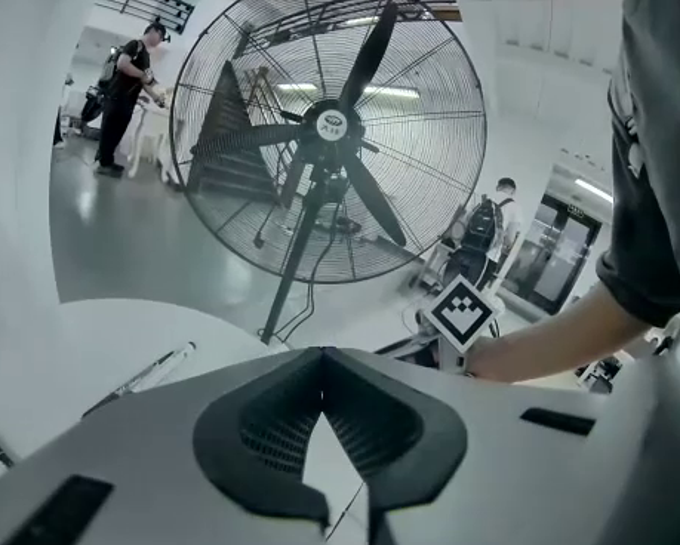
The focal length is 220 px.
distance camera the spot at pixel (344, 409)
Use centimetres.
9.4 cm.
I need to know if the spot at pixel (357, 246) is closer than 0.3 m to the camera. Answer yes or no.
No.
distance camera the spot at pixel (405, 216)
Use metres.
0.539 m.
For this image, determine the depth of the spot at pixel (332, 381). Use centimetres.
10.0 cm.
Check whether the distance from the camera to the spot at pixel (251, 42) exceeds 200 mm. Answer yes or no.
Yes.
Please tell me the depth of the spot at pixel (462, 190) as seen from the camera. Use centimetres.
50.3 cm.
